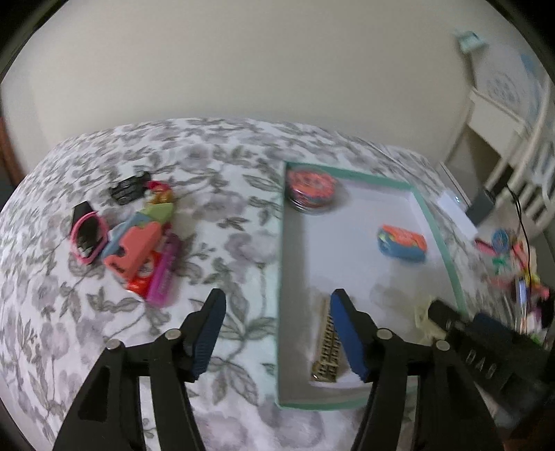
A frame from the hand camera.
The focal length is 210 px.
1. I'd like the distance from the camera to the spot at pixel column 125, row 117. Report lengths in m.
It's roughly 0.435 meters from the lens.
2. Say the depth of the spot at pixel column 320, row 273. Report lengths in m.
I'd say 0.219 meters.
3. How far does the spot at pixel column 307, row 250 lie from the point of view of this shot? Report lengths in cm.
The depth is 23.5 centimeters.
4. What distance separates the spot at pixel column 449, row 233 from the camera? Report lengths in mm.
About 287 millimeters.
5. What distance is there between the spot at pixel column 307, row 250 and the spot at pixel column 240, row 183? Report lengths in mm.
Straight line: 139 millimeters.
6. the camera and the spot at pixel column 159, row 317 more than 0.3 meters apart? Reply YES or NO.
NO.
